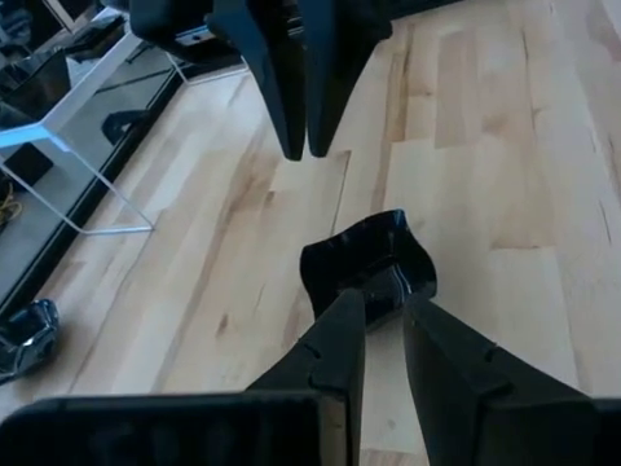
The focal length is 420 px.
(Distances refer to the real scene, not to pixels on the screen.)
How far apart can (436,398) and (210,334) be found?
0.999ft

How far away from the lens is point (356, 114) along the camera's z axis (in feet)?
1.57

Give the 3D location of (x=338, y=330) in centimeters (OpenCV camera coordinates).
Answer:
(0.6, 1.9, 8.1)

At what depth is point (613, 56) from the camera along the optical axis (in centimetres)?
36.9

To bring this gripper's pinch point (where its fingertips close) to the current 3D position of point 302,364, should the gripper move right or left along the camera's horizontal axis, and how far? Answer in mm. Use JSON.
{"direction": "left", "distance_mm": 21}

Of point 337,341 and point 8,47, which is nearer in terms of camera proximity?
point 337,341

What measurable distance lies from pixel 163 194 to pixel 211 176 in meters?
0.07

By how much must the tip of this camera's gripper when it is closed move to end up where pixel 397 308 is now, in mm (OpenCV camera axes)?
(40, 32, 174)

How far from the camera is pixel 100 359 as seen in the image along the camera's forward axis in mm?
392

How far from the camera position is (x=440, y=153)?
0.38 m

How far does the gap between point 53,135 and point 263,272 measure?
224mm

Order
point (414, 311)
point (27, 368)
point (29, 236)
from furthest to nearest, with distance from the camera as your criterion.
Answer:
1. point (29, 236)
2. point (27, 368)
3. point (414, 311)

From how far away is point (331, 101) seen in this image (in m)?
0.20

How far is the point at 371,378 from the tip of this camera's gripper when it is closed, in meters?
0.18

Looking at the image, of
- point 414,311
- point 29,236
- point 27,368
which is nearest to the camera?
point 414,311

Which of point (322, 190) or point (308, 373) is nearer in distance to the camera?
point (308, 373)

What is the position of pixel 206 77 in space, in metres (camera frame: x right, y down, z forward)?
(-0.173, -0.262, 0.723)

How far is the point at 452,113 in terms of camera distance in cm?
41.2

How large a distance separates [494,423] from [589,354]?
225 mm

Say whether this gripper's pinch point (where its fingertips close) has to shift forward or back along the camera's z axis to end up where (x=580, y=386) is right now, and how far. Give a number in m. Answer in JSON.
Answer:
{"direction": "forward", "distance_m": 0.111}

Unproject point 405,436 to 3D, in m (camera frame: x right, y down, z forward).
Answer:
(0.057, 0.121, 0.242)

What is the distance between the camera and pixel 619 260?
25.1 centimetres

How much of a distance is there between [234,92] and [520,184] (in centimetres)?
45.9

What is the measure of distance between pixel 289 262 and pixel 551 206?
21.7 cm

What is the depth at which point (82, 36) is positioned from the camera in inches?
20.03

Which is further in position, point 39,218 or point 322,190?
point 39,218

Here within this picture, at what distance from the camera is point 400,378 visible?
265 mm
